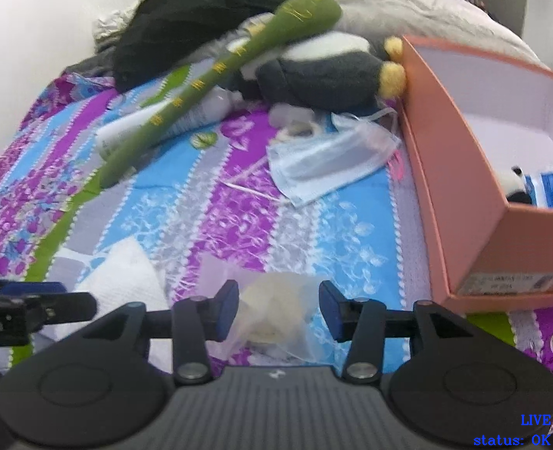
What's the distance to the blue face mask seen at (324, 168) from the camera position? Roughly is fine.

30 cm or so.

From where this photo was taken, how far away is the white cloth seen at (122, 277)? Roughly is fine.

It's roughly 24 cm from the lens.

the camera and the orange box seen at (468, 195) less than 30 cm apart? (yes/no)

yes

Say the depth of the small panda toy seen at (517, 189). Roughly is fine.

19 cm, roughly.

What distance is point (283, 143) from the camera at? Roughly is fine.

Close to 32 cm.

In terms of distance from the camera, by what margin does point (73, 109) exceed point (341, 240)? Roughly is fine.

Approximately 30 cm.

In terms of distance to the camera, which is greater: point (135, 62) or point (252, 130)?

It's point (135, 62).

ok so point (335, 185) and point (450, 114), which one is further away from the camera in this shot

Point (335, 185), I'd say.

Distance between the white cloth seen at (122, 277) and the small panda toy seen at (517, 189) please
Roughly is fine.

I'd say 37 cm.

